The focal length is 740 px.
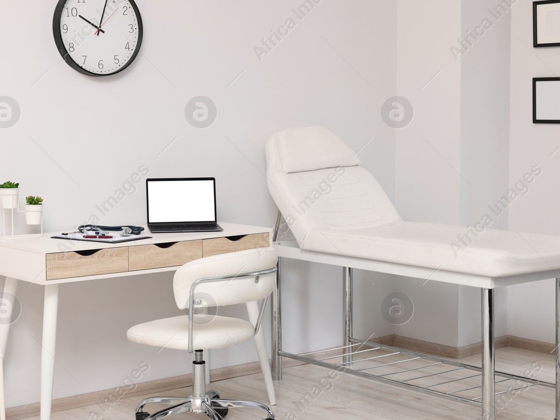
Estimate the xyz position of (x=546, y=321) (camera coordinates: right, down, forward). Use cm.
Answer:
(148, 62, 409)

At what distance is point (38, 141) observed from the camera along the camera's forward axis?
3.11 m

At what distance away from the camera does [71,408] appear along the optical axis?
3223mm

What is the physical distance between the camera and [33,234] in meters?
3.04

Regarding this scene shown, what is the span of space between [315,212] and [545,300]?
1.54m

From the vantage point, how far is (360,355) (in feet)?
13.6

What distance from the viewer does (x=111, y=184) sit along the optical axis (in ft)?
10.9

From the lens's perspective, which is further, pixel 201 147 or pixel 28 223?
pixel 201 147

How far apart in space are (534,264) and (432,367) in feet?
4.32

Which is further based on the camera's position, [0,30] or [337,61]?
[337,61]

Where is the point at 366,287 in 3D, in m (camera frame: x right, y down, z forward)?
(0.50, 0.45, 4.27)

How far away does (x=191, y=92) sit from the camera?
11.6ft

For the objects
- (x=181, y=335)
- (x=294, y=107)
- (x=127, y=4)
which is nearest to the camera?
(x=181, y=335)

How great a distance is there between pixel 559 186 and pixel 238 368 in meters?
1.97

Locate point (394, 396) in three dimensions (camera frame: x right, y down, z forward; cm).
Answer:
(53, 86, 340)

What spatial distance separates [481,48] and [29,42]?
233 centimetres

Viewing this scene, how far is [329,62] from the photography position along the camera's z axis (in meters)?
4.02

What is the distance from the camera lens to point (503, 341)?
426cm

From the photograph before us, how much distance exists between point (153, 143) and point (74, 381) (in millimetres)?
1111

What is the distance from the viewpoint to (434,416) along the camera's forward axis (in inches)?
122

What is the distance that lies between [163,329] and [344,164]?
143 centimetres

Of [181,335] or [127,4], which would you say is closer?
[181,335]

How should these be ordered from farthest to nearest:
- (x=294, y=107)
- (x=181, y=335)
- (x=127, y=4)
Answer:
(x=294, y=107) → (x=127, y=4) → (x=181, y=335)
